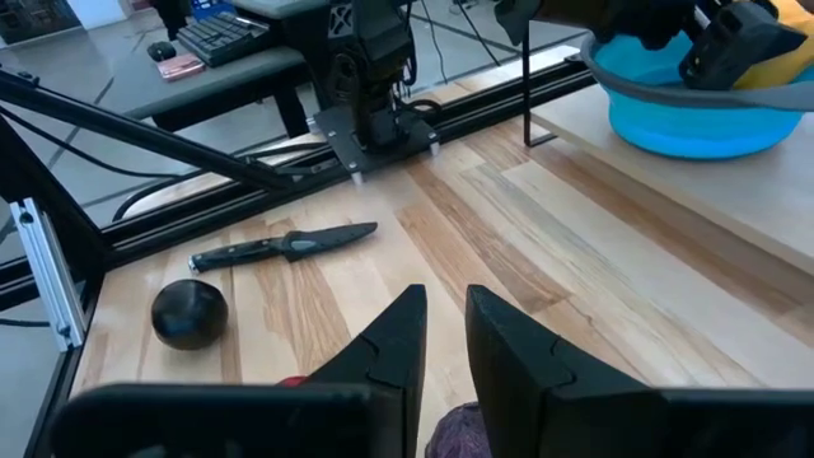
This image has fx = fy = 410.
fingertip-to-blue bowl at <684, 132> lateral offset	201 millimetres right
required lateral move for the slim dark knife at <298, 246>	Left
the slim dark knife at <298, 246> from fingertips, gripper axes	120 millimetres left, 103 millimetres down and 283 millimetres forward
